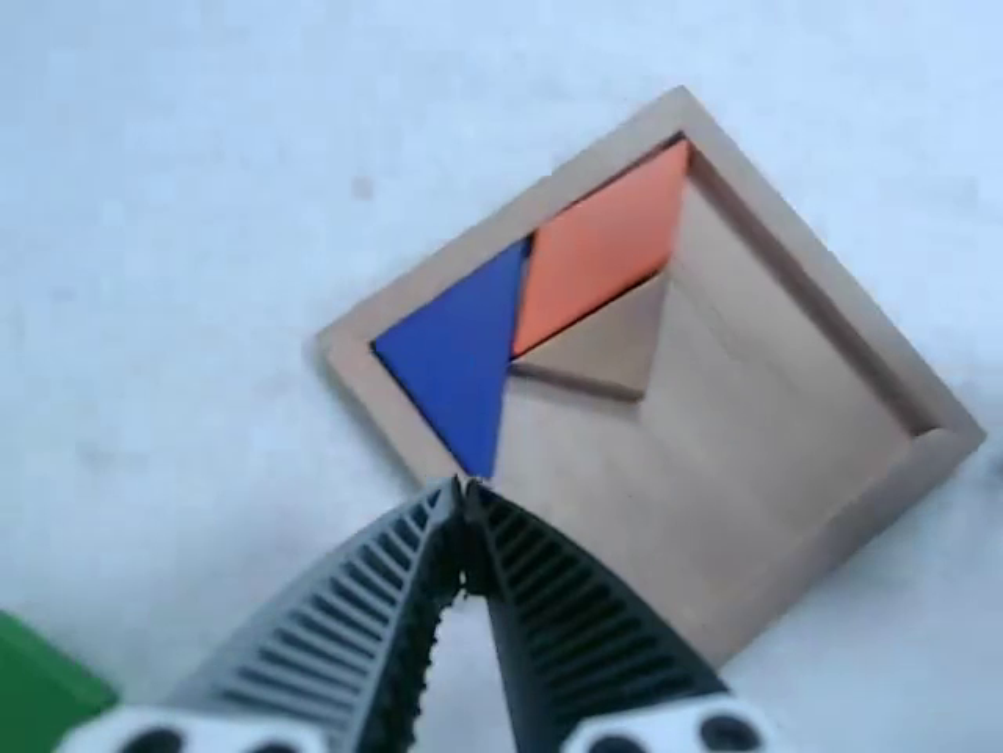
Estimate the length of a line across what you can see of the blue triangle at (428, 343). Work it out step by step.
True size ≈ 3.3 cm
Endpoints: (378, 335), (509, 358)
Size in pixels = √((509 - 378)² + (358 - 335)²) = 133 px
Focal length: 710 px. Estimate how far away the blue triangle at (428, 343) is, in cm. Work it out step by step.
Depth = focal length · true size / size in pixels = 710 · 3.3 / 133 = 17.6 cm
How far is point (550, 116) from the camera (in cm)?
19.2
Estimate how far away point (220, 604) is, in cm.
17.0
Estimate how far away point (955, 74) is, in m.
0.196
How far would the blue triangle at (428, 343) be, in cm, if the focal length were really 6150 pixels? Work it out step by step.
Depth = focal length · true size / size in pixels = 6150 · 3.3 / 133 = 152.6 cm
